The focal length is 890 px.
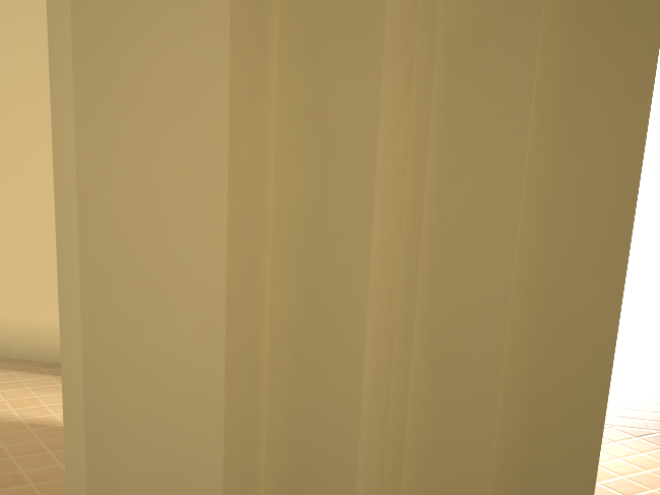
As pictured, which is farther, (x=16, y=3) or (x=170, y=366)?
(x=16, y=3)

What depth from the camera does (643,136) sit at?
3.73m

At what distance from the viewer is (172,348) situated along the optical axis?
6.53 ft

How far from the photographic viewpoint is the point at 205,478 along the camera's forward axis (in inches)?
79.2

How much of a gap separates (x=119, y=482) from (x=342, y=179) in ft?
2.98

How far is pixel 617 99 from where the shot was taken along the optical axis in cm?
373

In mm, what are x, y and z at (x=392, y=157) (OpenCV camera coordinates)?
(162, -233, 2424)

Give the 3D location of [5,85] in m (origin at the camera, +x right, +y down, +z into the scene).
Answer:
(-3.26, -1.60, 9.24)

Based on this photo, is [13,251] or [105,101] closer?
[105,101]

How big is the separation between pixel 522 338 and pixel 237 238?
2.22m

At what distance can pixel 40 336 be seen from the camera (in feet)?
31.2

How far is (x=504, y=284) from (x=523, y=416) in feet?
4.10

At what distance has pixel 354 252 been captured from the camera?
2.23 metres

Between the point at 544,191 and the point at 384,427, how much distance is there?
152cm

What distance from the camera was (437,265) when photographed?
296 cm

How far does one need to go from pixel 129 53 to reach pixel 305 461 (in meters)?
1.10

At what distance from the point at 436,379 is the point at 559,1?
1.67 metres

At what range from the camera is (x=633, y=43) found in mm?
3700

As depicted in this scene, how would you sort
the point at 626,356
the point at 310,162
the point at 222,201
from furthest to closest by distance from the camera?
the point at 626,356 → the point at 310,162 → the point at 222,201

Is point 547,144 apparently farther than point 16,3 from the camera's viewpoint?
No

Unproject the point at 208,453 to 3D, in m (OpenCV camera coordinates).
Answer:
(-0.28, 0.47, 2.00)

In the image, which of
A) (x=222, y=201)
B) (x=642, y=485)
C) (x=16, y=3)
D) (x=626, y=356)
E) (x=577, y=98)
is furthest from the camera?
(x=626, y=356)

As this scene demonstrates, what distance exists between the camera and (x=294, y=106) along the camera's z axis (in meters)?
2.22
